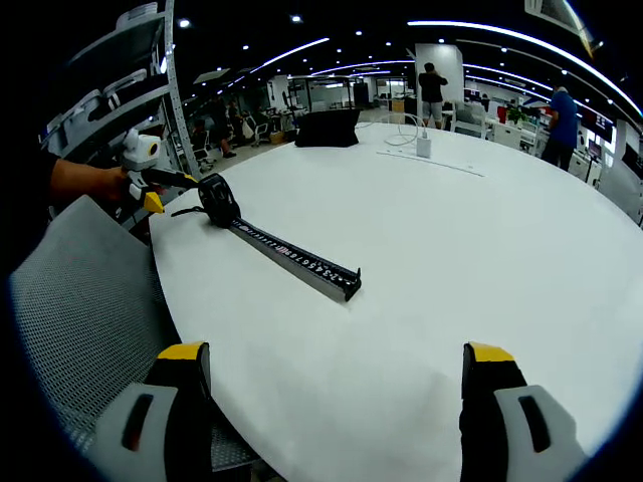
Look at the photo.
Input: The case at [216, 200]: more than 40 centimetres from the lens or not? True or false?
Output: False.
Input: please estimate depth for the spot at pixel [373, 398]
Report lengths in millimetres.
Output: It's roughly 123 millimetres from the lens.
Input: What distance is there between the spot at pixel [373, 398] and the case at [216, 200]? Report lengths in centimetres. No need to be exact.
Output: ~34 centimetres
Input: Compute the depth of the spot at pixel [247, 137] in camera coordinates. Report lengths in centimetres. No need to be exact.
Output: The depth is 439 centimetres.
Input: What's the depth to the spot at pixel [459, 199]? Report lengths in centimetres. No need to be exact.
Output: Close to 32 centimetres.
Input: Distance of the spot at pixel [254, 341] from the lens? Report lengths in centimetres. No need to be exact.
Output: About 17 centimetres from the camera.
